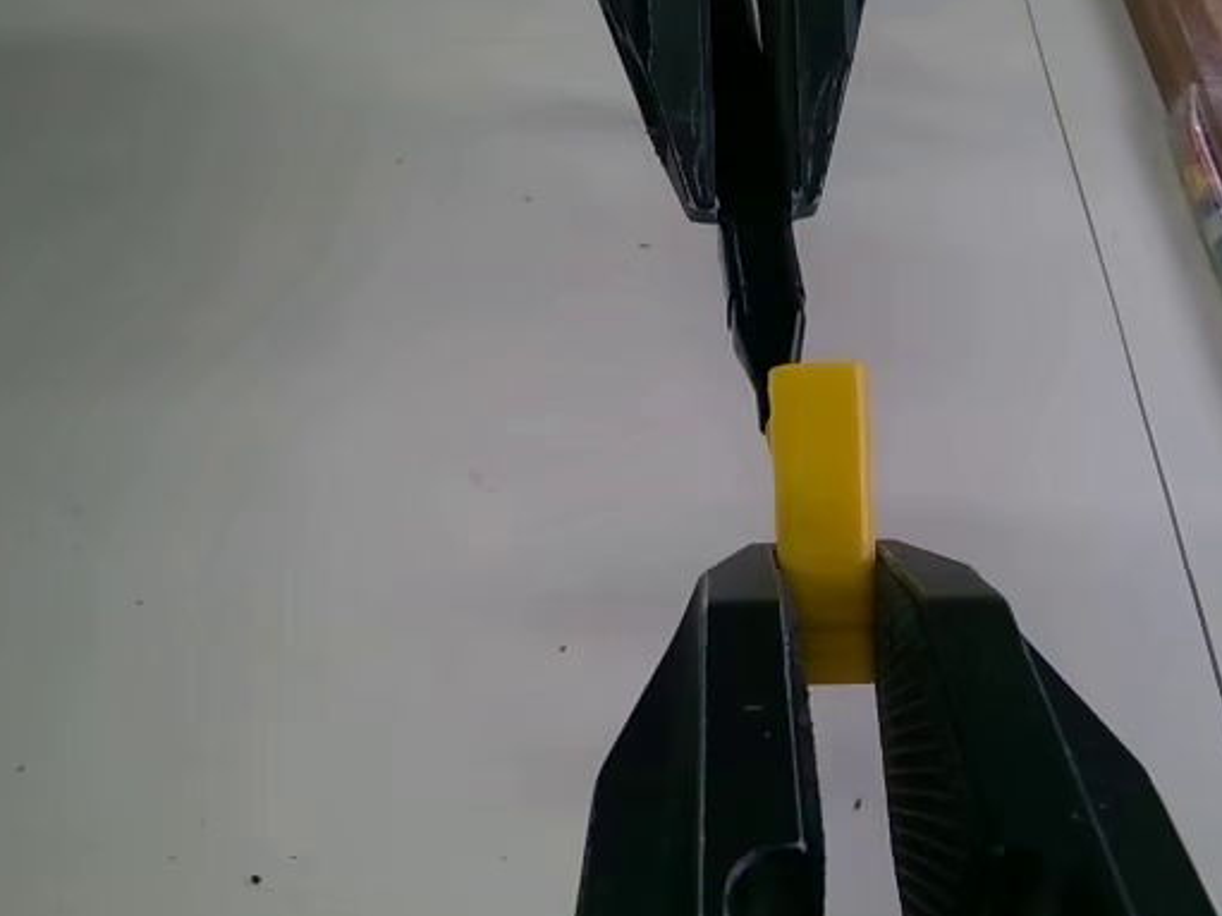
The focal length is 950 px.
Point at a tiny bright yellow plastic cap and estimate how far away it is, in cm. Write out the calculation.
Location: (814, 489)
Endpoints: (817, 364), (830, 682)
Span in the image = √((830 − 817)² + (682 − 364)²) = 318 px
Actual span ≈ 3.2 cm
Distance = focal length × actual span ÷ span in the image = 950 × 3.2 ÷ 318 = 9.6 cm
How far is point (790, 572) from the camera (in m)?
0.10
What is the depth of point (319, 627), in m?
0.20
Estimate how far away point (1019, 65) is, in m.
0.36
